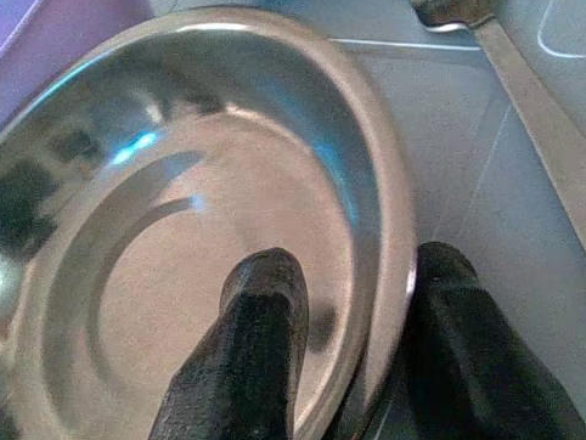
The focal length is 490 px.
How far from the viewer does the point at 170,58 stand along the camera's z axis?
145 millimetres

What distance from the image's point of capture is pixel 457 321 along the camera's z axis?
0.07 meters

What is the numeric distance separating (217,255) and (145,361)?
3.5 centimetres

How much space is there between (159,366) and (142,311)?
0.02 m

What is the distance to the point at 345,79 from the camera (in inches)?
4.24

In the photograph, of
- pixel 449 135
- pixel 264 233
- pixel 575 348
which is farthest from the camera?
pixel 264 233

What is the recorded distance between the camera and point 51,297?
6.35 inches

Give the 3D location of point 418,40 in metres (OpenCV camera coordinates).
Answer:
(0.033, -0.047, 0.131)

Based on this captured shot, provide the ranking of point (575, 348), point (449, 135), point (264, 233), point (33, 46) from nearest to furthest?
point (575, 348)
point (449, 135)
point (264, 233)
point (33, 46)

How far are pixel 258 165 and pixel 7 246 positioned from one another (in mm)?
90

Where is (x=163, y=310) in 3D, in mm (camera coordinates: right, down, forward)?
(-37, 26, 141)

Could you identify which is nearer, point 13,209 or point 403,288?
point 403,288

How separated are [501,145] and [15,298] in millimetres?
152

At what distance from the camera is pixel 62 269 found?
0.17m

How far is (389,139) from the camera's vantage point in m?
0.10

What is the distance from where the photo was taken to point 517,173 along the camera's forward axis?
0.329 feet

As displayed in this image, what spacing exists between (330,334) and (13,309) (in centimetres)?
11.2

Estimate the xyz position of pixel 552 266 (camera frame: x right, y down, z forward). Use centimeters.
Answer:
(4.7, 0.9, 8.8)

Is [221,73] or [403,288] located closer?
[403,288]

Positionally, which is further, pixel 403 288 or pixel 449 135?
pixel 449 135

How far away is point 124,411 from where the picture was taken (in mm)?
133

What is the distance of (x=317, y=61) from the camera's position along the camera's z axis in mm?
112

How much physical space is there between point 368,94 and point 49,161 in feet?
0.37
